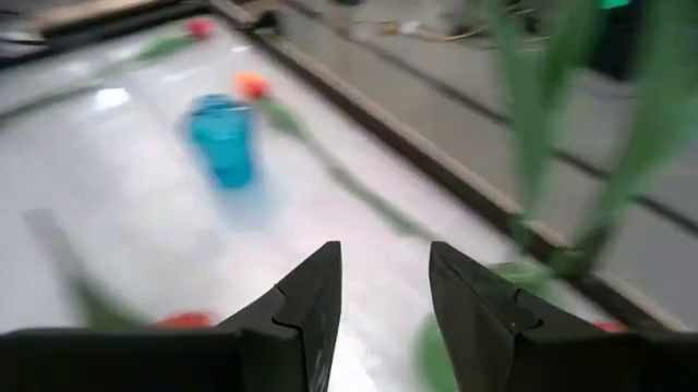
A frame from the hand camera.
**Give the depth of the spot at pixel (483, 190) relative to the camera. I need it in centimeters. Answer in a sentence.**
The depth is 40.6 cm.

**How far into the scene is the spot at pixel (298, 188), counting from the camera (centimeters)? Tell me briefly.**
Somewhere near 41.2 cm.

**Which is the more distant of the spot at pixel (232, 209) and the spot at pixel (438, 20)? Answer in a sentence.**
I'd go with the spot at pixel (438, 20).

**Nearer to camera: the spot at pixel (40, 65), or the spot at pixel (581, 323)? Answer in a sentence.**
That's the spot at pixel (581, 323).

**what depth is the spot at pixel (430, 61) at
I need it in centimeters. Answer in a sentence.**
That's 229.5 cm.

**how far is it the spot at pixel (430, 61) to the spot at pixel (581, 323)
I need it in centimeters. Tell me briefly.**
About 245.9 cm.

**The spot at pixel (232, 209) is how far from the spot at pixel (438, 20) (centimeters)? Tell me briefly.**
Approximately 283.8 cm.

